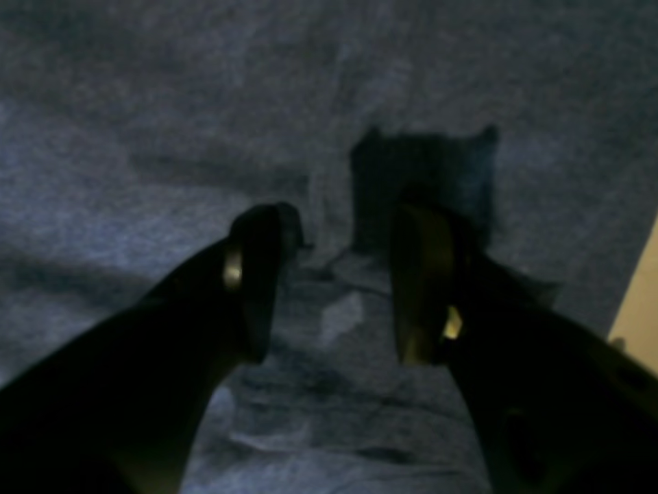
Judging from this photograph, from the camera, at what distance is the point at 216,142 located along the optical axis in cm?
10.7

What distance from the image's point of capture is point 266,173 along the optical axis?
0.109m

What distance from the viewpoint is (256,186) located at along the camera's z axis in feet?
0.363

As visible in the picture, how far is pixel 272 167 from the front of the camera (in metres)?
0.109

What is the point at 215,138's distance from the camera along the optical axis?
0.107 metres

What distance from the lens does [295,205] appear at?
112 millimetres

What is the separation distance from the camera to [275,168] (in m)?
0.109

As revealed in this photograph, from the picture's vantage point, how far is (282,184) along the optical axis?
110mm

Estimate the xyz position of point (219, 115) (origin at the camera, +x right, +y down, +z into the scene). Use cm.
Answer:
(-3.0, -3.6, 10.5)

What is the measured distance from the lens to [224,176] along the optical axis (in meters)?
0.110
